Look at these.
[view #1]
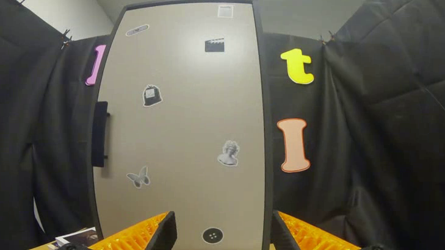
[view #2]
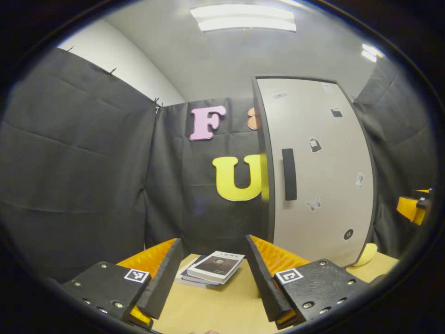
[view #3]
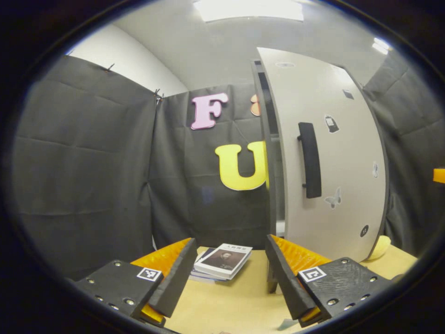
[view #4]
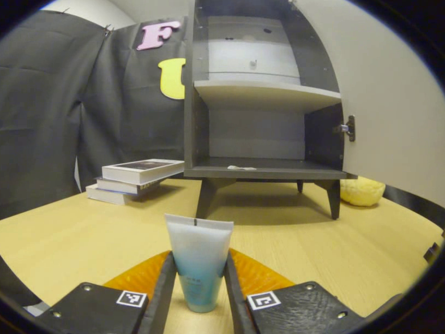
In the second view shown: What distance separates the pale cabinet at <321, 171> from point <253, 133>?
0.764 m
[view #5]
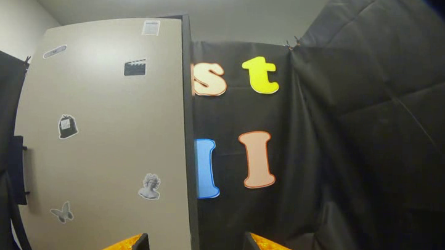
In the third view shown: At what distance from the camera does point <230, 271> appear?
0.449 m
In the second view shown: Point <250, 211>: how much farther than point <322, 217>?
0.579 m
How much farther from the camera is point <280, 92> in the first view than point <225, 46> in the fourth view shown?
0.458 m
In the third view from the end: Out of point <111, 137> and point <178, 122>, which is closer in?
Point <111, 137>
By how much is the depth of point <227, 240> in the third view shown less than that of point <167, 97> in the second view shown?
1.275 m
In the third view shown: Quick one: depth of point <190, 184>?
1.007 m
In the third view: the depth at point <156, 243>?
0.995 m
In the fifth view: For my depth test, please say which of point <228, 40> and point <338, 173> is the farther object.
Point <228, 40>
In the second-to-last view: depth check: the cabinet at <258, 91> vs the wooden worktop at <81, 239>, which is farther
The cabinet
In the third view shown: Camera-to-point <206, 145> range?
1.042 m
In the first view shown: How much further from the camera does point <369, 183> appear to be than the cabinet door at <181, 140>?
0.288 m
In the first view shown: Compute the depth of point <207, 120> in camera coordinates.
0.378 m
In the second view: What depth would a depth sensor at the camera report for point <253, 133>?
1.076 m
